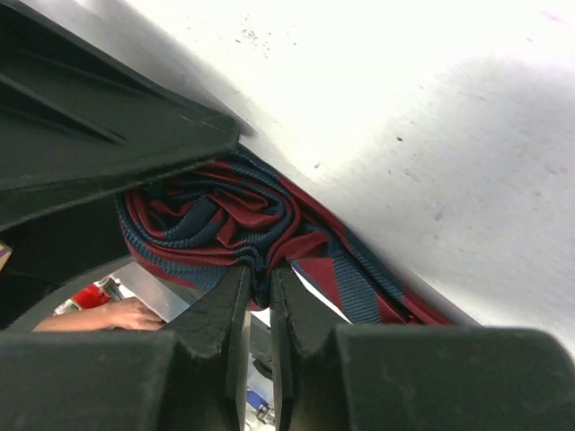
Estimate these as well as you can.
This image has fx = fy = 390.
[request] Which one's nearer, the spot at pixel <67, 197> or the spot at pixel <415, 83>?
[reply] spot at pixel <415, 83>
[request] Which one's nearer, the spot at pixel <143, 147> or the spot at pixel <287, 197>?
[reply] spot at pixel <143, 147>
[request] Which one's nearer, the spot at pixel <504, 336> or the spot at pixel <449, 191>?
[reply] spot at pixel <504, 336>
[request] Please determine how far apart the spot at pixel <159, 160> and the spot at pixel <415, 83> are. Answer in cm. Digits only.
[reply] 7.3
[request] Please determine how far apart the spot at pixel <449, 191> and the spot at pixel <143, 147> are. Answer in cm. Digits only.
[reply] 8.7
